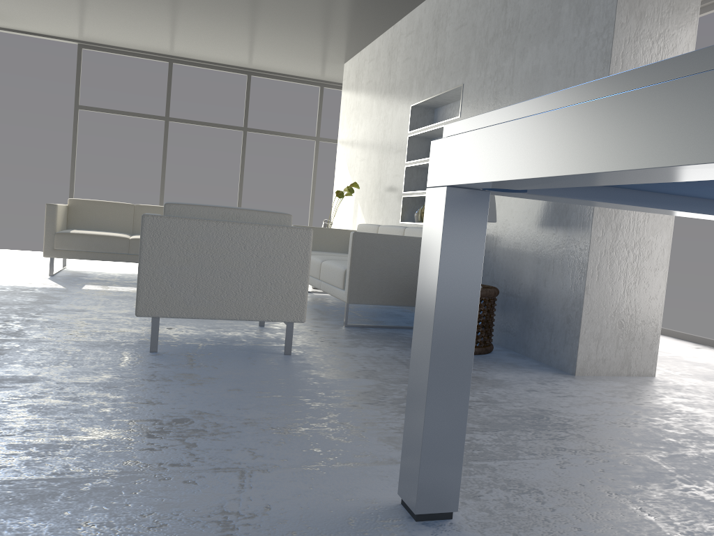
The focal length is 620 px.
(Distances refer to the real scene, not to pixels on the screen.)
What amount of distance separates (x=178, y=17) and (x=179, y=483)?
18.4 feet

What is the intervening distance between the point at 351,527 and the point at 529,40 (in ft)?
10.1

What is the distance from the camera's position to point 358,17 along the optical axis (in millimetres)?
5581

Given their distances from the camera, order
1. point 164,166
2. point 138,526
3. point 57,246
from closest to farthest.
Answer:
point 138,526
point 57,246
point 164,166

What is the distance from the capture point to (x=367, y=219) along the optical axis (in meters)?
6.05

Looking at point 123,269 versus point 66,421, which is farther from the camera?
point 123,269

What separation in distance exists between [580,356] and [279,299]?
1.46 metres

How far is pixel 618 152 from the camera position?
31.4 inches

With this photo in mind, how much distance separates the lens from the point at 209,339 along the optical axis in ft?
10.1

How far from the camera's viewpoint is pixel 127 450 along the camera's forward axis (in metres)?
1.57

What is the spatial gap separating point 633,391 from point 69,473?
2321mm

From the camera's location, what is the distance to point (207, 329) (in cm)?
334

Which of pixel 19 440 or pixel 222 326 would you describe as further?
pixel 222 326

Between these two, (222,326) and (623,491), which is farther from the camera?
(222,326)

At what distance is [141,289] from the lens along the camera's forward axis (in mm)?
2629

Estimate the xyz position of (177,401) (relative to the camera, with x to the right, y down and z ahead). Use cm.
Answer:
(-59, 44, 202)

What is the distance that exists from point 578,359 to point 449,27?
9.03ft

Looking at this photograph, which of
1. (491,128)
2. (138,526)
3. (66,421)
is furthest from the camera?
(66,421)

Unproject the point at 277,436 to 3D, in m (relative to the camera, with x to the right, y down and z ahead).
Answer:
(-0.23, 0.48, 1.77)

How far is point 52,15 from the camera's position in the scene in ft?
20.7

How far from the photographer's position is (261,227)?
2.76 m

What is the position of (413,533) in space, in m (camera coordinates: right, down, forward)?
(0.12, 0.55, 1.27)

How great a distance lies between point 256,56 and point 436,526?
676 centimetres
